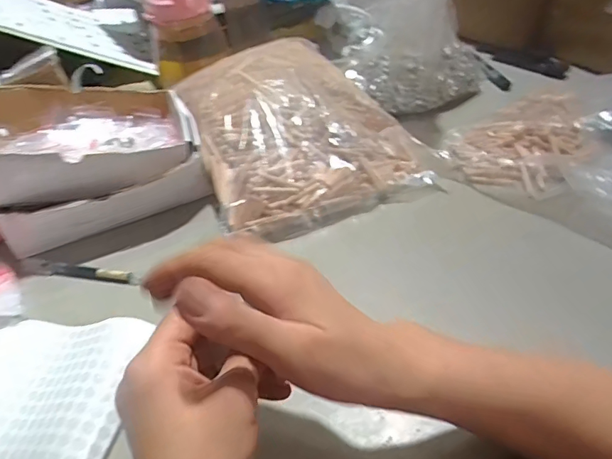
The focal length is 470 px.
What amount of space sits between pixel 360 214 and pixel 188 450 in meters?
0.347

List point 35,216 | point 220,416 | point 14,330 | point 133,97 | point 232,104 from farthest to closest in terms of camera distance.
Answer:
point 133,97 > point 232,104 > point 35,216 > point 14,330 > point 220,416

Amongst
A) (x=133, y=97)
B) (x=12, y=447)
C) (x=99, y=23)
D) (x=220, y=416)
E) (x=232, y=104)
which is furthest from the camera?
(x=99, y=23)

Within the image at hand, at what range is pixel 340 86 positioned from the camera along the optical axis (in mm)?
602

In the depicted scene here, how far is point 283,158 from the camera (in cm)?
52.0

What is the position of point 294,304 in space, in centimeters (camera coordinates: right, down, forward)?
(-0.6, 3.9, 24.0)

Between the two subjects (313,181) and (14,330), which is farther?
(313,181)

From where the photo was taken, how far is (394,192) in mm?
539

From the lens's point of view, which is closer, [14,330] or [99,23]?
[14,330]

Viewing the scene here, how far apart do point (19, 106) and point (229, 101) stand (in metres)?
0.265

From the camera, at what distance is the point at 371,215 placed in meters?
0.530

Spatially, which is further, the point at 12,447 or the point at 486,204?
the point at 486,204

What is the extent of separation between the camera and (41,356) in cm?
41.4

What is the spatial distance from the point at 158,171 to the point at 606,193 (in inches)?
18.61

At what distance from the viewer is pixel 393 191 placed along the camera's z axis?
53.9 centimetres

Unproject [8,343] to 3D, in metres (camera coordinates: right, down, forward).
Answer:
(-0.270, 0.104, 0.423)

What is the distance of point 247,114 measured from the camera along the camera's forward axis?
0.535 metres

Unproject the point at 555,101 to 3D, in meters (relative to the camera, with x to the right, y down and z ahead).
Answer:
(0.360, -0.185, 0.671)

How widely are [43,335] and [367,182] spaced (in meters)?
0.365

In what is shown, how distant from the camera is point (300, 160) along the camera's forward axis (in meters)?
0.522

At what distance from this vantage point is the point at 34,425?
356mm

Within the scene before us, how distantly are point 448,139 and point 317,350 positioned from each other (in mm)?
445

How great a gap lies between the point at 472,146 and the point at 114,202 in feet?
1.443
